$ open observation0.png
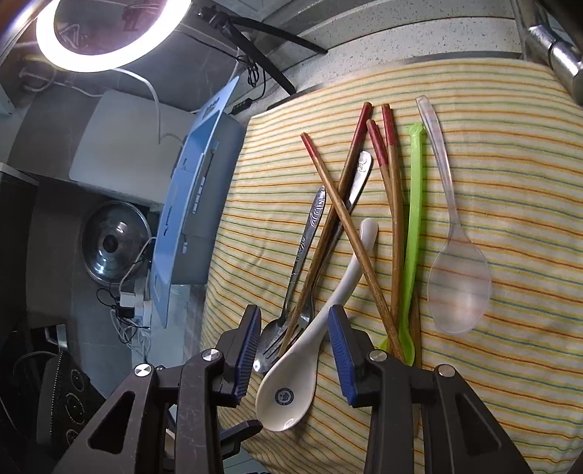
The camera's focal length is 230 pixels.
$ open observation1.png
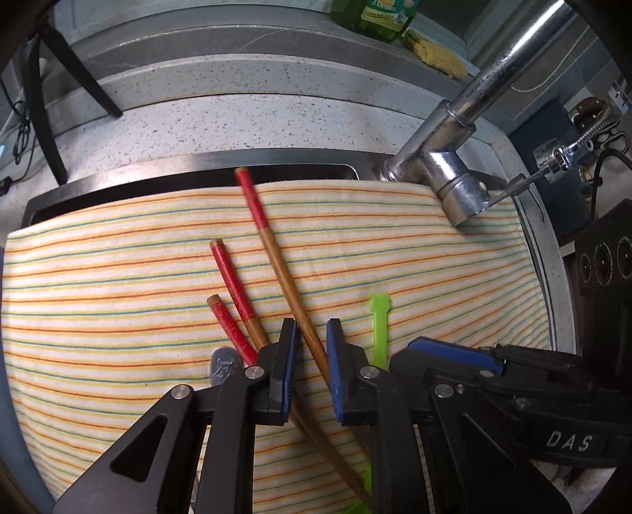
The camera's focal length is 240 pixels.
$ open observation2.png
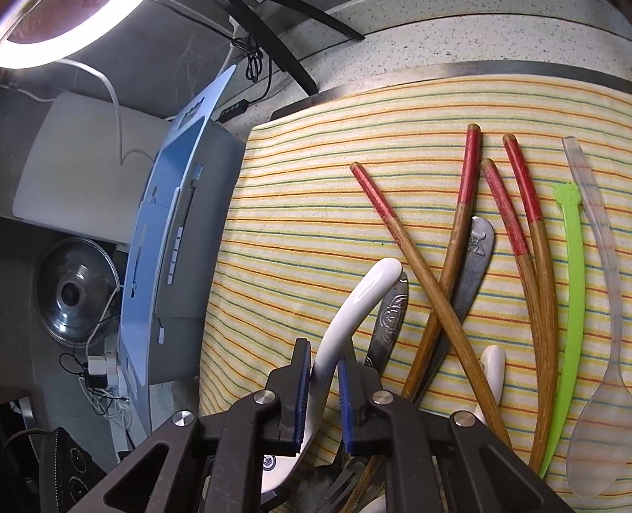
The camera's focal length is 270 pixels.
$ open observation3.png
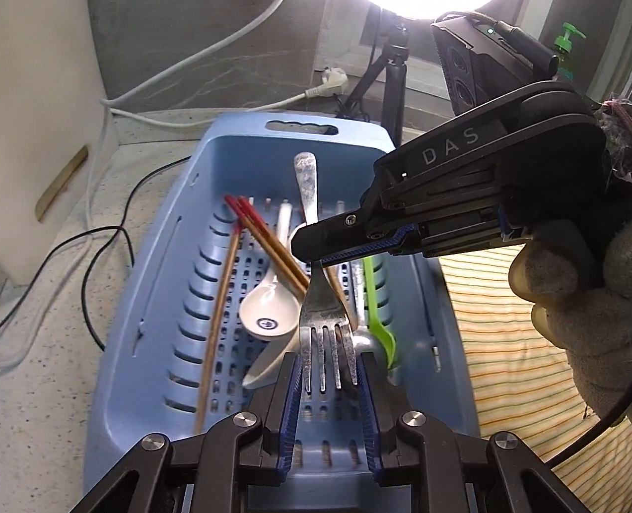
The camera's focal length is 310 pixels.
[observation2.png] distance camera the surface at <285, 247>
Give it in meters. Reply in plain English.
About 0.170 metres from the camera.
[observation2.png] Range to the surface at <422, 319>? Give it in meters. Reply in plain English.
Around 0.110 metres.
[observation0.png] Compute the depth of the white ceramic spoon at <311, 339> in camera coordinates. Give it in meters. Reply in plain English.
About 0.150 metres from the camera.
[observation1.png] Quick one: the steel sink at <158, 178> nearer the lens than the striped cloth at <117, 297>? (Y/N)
N
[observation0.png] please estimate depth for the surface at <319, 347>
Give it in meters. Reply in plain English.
Depth: 0.154 metres.
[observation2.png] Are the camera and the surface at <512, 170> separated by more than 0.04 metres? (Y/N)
Y
